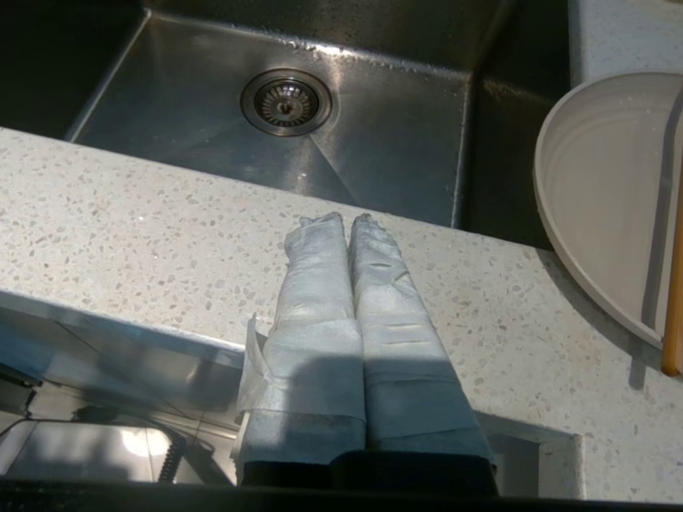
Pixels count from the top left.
The actual distance between the point at (534, 321) and the point at (280, 198) is close to 16.3 centimeters.
The distance between the lens and the point at (314, 55) is 64.6 centimeters.
The distance from the camera to the point at (442, 291) is 27.1 centimeters.
Out of the point at (606, 479) and the point at (75, 84), closest to the camera is the point at (606, 479).
The 3D distance between the point at (639, 365) and the point at (606, 479) comes to 6.7 centimeters.
Judging by eye, the point at (280, 198) is 27.9 centimeters from the camera.
